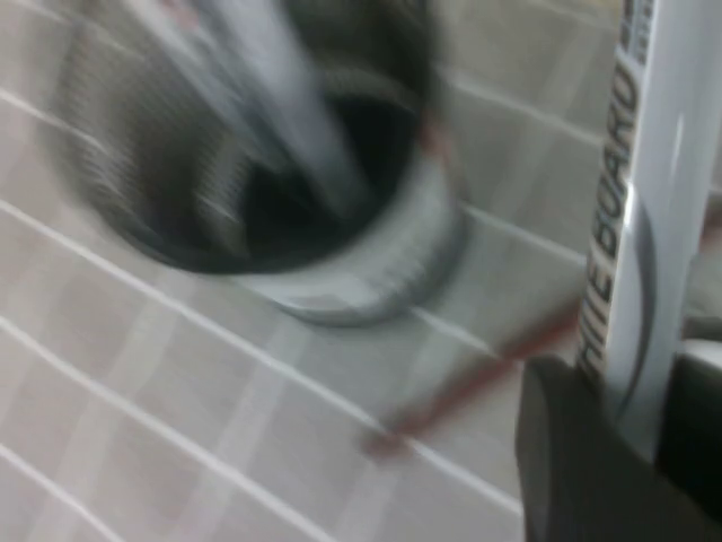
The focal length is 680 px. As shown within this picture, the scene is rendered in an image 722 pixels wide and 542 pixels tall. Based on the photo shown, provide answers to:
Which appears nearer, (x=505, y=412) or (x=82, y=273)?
(x=505, y=412)

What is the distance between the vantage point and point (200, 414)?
0.809 ft

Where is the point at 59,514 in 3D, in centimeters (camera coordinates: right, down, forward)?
(-10.7, 8.7, 25.2)

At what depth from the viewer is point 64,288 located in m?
0.272

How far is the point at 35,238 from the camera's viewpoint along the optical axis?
279 mm

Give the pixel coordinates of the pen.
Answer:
[643, 226]

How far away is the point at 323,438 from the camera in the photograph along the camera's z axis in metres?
0.233

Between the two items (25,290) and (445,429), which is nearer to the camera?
(445,429)

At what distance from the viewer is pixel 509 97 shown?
0.240 metres

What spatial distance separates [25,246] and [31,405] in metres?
0.065

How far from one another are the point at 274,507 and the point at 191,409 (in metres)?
0.047

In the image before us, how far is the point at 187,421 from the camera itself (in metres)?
0.247

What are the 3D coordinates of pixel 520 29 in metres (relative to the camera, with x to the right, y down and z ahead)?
(0.060, -0.088, 0.243)

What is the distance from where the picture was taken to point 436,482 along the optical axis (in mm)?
220

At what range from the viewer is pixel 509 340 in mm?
223

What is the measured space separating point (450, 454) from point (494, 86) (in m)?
0.128

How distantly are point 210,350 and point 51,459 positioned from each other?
0.074 m

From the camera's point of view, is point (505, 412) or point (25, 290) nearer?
point (505, 412)
